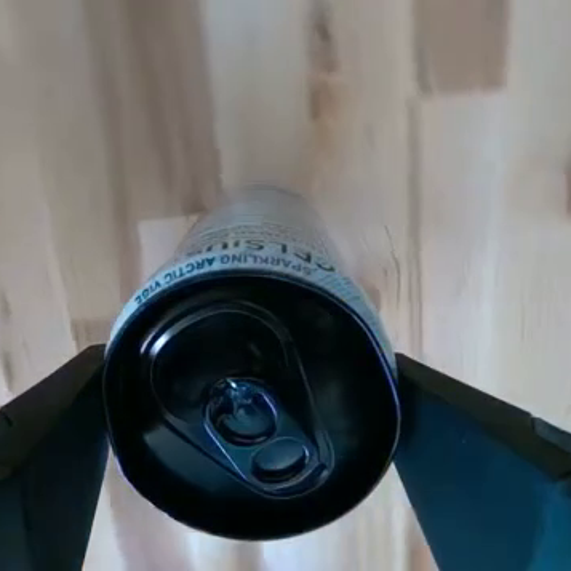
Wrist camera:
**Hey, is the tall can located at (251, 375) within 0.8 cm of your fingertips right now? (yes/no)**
No.

